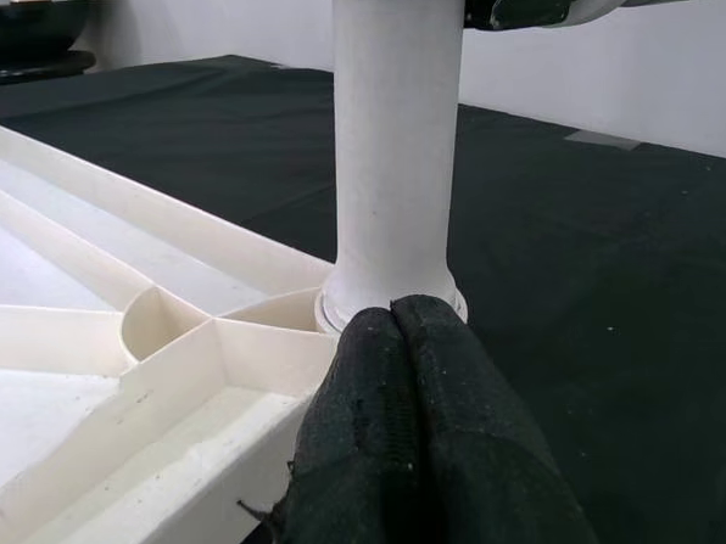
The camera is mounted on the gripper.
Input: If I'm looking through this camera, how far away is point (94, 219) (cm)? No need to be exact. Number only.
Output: 32
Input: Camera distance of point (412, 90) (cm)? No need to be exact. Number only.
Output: 14
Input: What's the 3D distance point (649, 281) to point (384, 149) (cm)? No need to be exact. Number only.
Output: 21
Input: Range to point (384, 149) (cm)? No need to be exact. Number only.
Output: 15
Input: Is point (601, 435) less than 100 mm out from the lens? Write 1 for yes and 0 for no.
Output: 0
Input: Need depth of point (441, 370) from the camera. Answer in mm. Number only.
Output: 70
